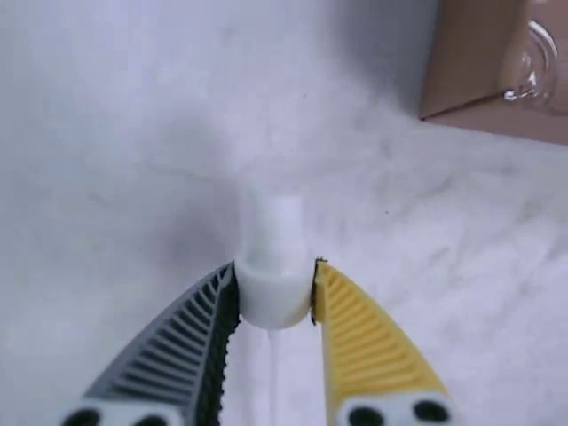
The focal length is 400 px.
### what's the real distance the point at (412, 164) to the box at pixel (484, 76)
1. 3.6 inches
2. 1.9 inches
2. 1.9 inches

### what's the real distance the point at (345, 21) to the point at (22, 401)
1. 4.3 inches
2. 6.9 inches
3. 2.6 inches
2. 6.9 inches

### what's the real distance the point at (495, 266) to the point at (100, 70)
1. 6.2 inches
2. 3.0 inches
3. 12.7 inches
1. 6.2 inches

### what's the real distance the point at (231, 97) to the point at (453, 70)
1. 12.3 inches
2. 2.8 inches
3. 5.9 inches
2. 2.8 inches

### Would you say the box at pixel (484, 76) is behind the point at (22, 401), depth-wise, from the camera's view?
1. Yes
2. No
2. No

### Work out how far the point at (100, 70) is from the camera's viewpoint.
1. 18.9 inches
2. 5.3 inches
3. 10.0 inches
2. 5.3 inches

